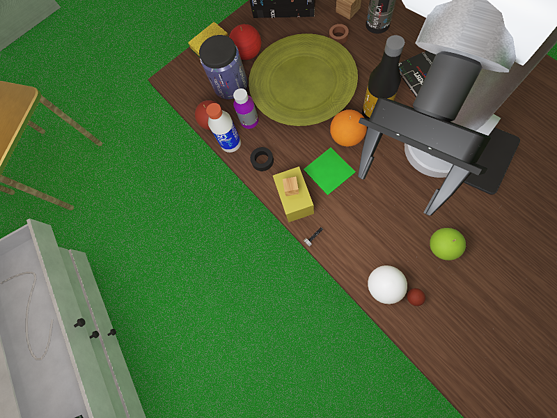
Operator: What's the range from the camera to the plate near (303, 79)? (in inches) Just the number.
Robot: 32.9
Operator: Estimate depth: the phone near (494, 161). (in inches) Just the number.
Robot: 28.2
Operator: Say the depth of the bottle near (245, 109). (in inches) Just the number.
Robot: 29.3
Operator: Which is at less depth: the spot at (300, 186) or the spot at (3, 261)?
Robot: spot at (300, 186)
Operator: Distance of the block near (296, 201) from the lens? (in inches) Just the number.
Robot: 26.9
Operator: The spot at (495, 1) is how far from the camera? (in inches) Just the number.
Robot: 9.7
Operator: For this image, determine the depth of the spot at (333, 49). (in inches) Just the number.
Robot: 33.0
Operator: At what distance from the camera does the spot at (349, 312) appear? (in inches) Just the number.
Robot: 57.4
